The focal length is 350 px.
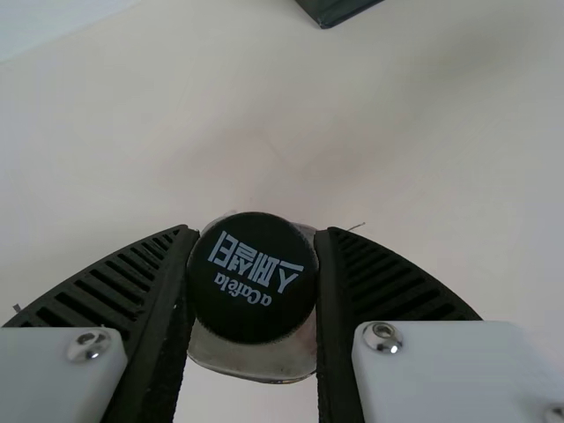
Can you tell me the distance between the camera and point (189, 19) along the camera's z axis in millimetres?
351

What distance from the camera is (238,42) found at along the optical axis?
344 millimetres

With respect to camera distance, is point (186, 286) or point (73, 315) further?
point (186, 286)

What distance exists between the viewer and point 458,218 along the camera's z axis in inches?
11.35

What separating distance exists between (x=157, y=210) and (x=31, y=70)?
0.628 feet

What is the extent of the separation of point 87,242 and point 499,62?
42.6cm

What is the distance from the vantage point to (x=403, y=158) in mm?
307

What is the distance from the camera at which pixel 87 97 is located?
1.021 feet

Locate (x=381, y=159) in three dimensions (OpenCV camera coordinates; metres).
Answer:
(0.088, -0.041, 0.305)

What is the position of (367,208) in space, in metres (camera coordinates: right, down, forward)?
(0.072, 0.002, 0.287)

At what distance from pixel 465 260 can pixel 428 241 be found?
1.28 inches

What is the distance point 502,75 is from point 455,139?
10.2 centimetres

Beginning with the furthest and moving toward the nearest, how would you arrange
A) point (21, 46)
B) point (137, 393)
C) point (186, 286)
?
1. point (21, 46)
2. point (186, 286)
3. point (137, 393)

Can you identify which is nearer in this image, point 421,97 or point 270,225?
point 270,225

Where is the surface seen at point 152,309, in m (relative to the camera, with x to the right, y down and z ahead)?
(-0.032, 0.025, 0.083)

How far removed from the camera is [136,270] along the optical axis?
97 mm

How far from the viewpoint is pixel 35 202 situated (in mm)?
274

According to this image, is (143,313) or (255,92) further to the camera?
(255,92)

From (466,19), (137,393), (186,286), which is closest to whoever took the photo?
(137,393)

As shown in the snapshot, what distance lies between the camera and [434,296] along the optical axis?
0.09 metres

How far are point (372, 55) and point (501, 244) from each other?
216 mm

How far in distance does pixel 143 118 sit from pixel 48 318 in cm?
26.0

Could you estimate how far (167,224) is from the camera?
273mm
